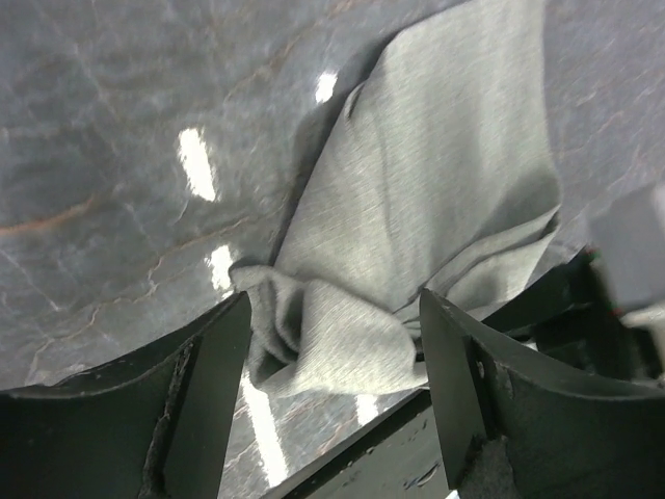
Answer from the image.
Judging by eye, the point at (114, 453) is 0.061 metres from the camera.
From the viewpoint of this photo, the point at (341, 341) is 0.191 metres away.
Looking at the point at (189, 313) and the point at (617, 62), the camera sits closer to the point at (189, 313).
In the comparison between the point at (79, 49) and the point at (575, 50), the closer to the camera is the point at (79, 49).
The estimated depth of the point at (250, 382) from the camera is 0.207 metres.
The segment joining the point at (575, 50) and the point at (617, 62) has a length of 0.080 metres.
The distance of the point at (250, 382) from the point at (341, 341) is about 0.054 metres.
